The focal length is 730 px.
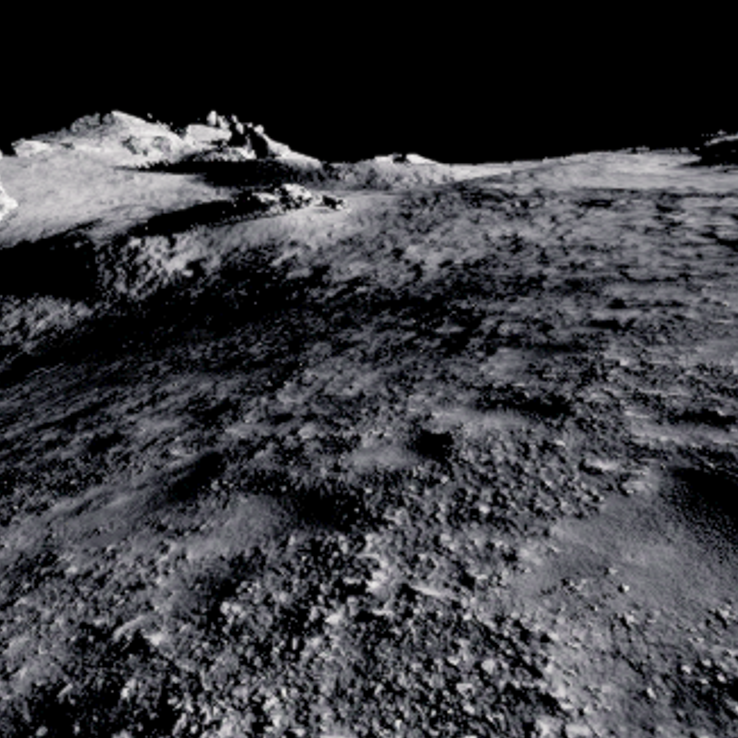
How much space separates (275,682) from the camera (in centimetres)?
306

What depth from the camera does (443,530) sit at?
4078 mm

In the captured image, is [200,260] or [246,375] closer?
[246,375]

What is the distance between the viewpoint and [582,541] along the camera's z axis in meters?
3.60

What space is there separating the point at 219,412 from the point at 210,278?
21.5 metres

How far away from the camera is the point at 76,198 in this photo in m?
60.8

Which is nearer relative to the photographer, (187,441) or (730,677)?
(730,677)

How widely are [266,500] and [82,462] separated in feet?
10.2

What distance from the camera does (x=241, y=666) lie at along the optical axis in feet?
10.6

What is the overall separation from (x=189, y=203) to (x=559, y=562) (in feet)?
200

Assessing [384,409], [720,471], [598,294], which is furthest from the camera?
[598,294]

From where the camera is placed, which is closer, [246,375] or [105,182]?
[246,375]

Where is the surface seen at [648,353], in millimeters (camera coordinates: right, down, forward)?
(2819, -165, 6993)

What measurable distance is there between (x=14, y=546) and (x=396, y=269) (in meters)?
17.2

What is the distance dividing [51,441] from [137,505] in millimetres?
3722

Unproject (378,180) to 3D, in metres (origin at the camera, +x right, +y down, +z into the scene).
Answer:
(1.10, -16.81, 64.44)

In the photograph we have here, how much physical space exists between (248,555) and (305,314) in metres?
12.4

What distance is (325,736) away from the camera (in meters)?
2.66

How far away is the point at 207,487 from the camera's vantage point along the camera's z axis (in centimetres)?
574

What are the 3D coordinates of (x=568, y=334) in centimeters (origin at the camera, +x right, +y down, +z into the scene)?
(243, -42, 849)

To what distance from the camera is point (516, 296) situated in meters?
12.4

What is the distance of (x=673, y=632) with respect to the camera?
274 cm

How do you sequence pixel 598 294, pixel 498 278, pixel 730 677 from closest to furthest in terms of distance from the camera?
1. pixel 730 677
2. pixel 598 294
3. pixel 498 278
